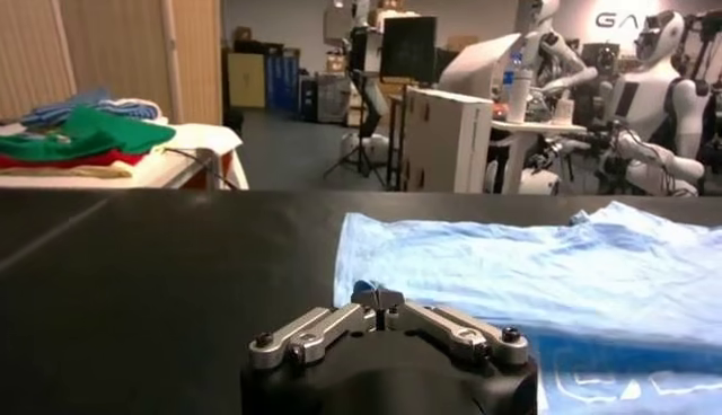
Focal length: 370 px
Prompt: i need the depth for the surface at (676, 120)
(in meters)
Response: Roughly 1.688 m from the viewpoint.

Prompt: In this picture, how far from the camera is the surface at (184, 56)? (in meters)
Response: About 1.918 m from the camera.

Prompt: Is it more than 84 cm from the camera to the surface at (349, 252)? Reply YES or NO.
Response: NO

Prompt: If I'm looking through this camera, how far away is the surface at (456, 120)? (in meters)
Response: Looks like 1.312 m.

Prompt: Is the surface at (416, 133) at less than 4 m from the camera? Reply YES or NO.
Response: YES

